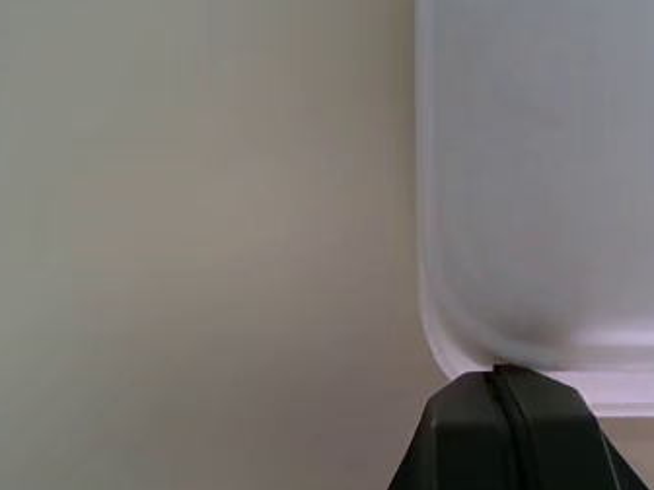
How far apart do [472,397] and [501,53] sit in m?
0.048

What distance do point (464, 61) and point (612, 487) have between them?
60 mm

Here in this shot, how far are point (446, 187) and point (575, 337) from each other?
2.4cm

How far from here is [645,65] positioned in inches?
3.89

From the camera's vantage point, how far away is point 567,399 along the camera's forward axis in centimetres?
7.3

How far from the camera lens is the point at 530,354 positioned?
8.7cm

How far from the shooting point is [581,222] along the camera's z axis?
0.090 m

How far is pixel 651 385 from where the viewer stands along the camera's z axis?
9.4cm

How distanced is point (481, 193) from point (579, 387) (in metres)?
0.028

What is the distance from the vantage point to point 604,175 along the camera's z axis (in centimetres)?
9.2

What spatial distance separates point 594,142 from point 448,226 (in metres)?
0.022

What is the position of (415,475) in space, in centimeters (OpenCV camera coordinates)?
(0.8, 2.1, 6.9)

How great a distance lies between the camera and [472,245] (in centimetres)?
9.0

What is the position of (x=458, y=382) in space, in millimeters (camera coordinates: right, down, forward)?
(14, 14, 78)

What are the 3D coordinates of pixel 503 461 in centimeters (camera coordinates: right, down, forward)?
(1.6, 1.9, 6.6)

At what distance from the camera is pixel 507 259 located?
3.50 inches

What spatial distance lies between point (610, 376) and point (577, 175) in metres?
0.025

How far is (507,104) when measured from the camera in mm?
97
